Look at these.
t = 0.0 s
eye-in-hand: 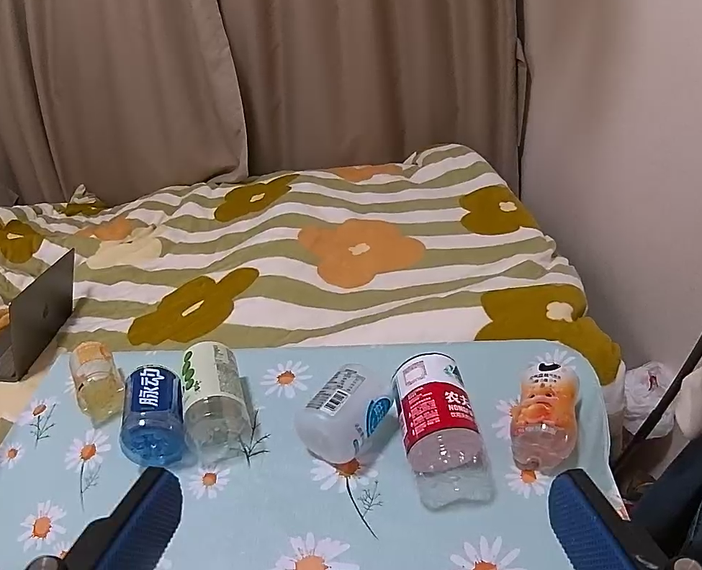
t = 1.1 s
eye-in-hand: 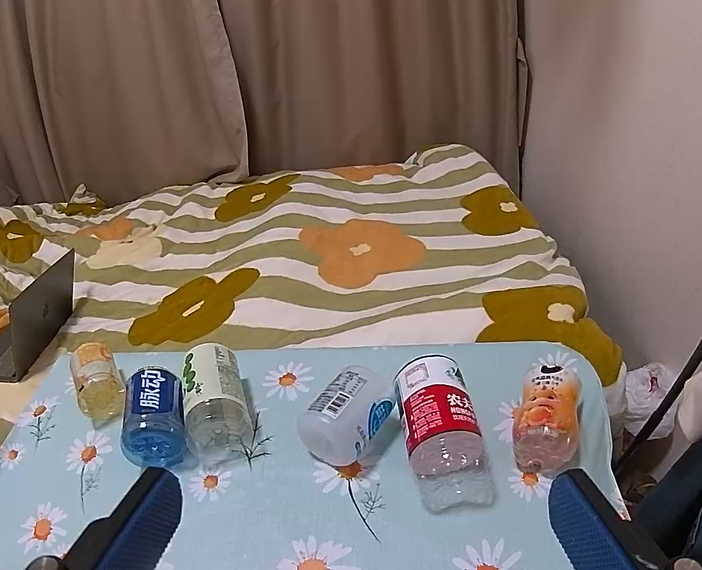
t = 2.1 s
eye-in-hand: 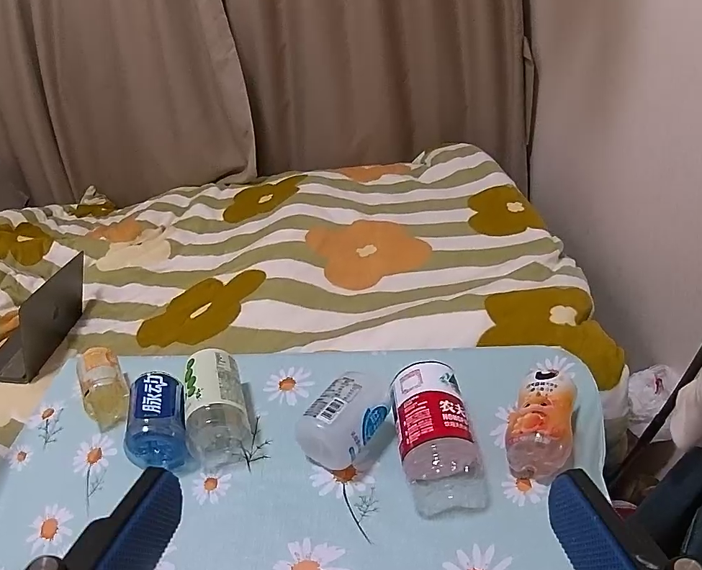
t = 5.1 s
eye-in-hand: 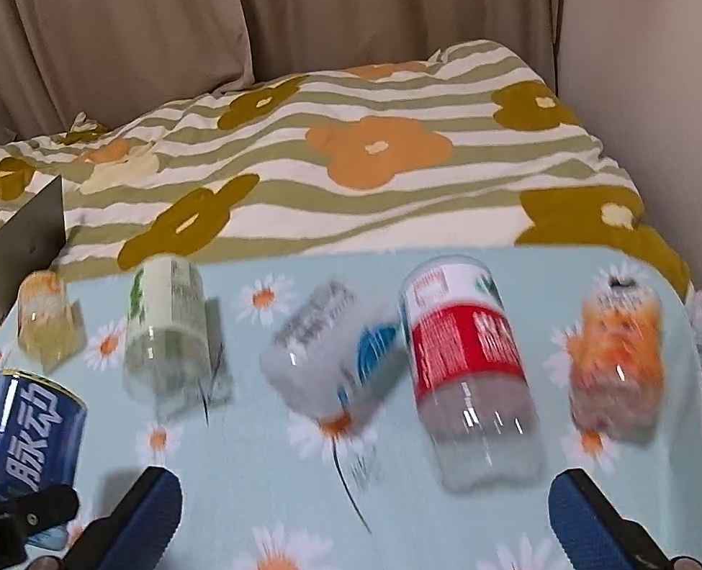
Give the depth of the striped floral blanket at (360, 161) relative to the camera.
~0.85 meters
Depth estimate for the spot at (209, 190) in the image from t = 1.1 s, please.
~1.46 meters
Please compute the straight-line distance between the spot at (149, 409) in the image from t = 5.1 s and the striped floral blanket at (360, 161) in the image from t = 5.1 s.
~0.66 meters
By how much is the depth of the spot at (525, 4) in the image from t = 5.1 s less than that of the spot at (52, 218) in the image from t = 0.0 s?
0.27 meters
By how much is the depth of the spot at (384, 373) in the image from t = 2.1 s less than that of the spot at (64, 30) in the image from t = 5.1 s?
0.71 meters
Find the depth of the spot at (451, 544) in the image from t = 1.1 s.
~0.30 meters
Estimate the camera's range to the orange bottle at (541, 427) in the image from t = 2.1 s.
~0.32 meters
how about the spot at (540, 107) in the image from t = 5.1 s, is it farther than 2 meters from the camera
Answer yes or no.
No
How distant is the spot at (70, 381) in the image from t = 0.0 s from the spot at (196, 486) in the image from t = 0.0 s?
~0.28 meters
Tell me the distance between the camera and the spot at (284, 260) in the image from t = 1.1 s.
~0.96 meters
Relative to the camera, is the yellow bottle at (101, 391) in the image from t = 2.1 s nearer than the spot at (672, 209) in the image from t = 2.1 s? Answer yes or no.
Yes
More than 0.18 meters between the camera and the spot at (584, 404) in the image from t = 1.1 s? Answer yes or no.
Yes
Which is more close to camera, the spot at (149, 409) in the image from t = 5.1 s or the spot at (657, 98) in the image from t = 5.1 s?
The spot at (149, 409) in the image from t = 5.1 s
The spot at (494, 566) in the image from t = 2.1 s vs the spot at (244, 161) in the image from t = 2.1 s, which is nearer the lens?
The spot at (494, 566) in the image from t = 2.1 s
